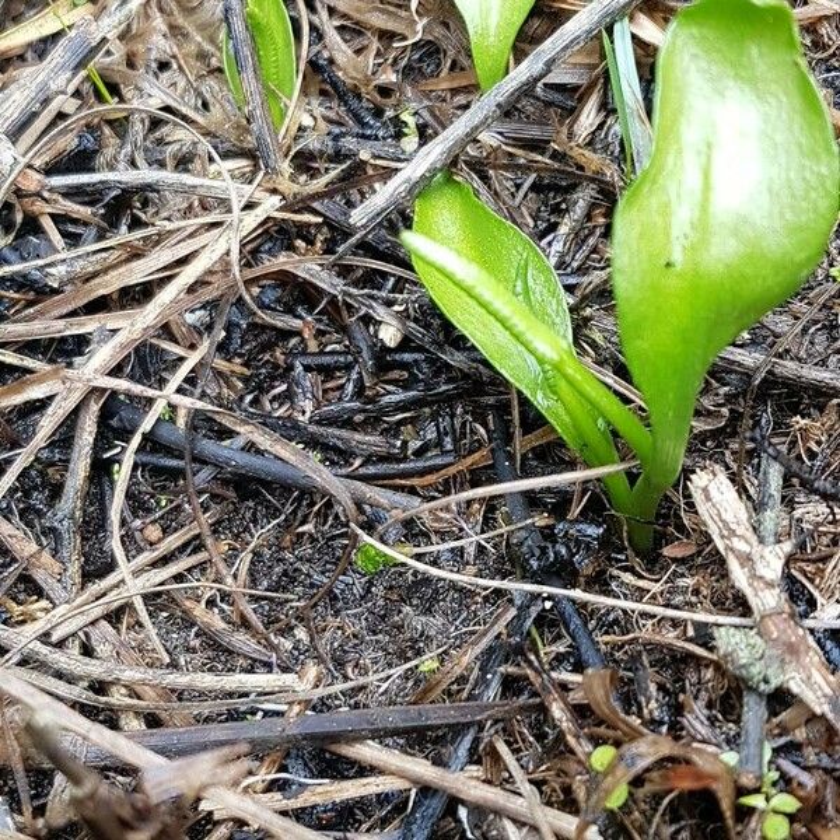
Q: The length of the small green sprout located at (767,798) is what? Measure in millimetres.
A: close to 11 mm
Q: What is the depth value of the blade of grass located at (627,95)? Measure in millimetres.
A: Close to 212 mm.
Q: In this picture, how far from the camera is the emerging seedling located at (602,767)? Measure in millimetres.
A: Around 176 mm.
